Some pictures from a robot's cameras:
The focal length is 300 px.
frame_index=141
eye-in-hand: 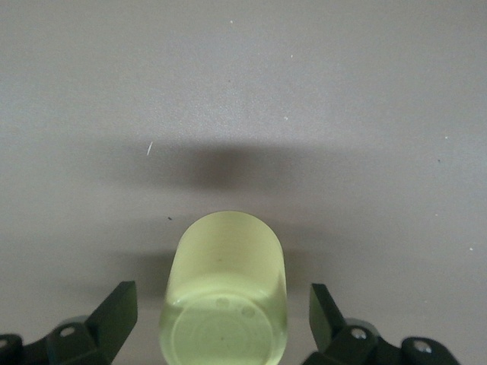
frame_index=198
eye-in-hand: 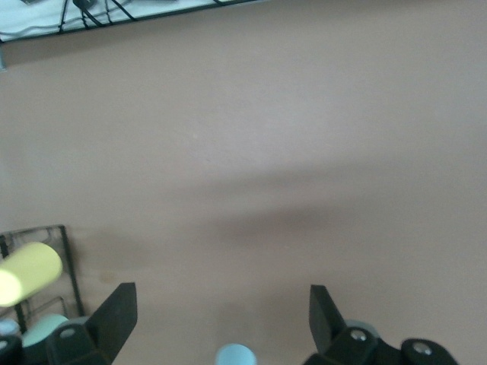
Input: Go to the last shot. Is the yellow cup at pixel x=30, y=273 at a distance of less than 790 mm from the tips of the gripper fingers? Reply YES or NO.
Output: YES
